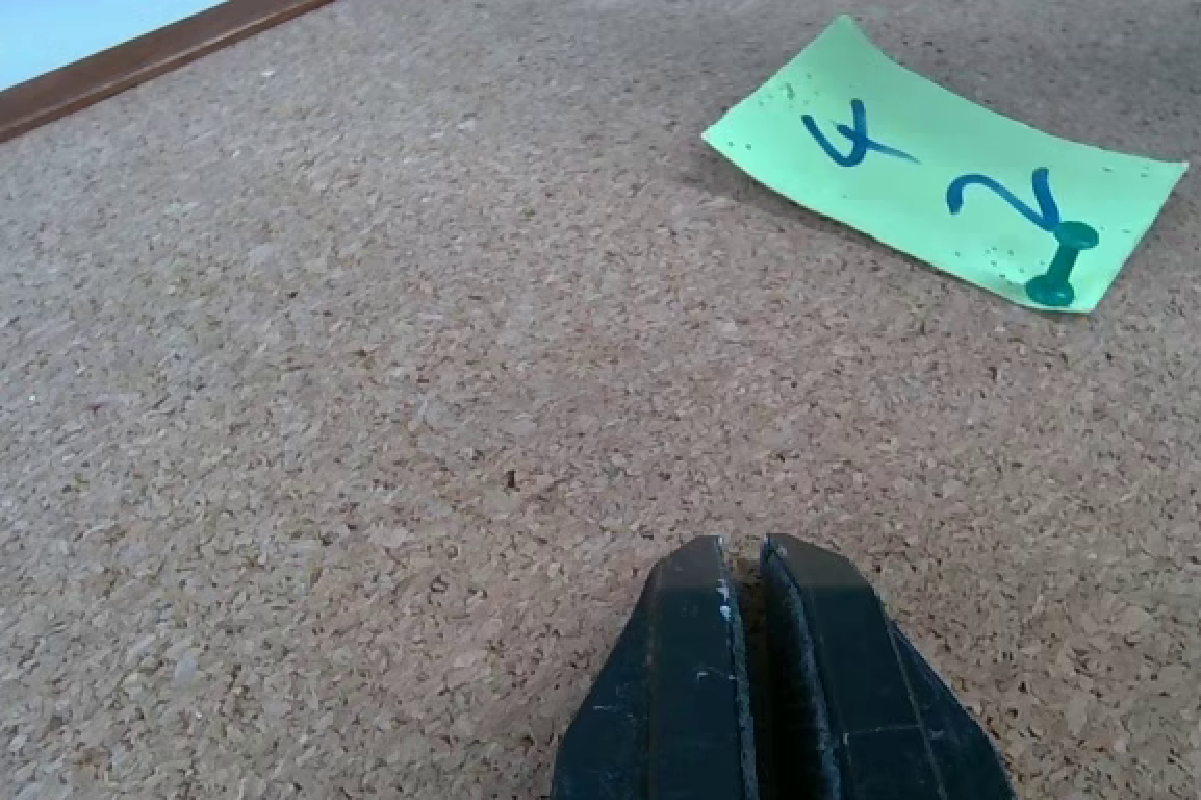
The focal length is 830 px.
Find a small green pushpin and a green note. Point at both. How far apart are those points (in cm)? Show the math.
Small green pushpin: pixel (1048, 290), depth ~ 13.9 cm
Green note: pixel (866, 144), depth ~ 16.1 cm
Gap across the image ~ 4.3 cm
Depth gap = 16.1 - 13.9 = 2.2 cm
Straight-line distance = sqrt(gap across the image**2 + depth gap**2) = sqrt(4.3**2 + 2.2**2) = 4.8 cm
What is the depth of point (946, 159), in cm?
16.0
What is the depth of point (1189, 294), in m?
0.139
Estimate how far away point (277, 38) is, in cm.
20.8
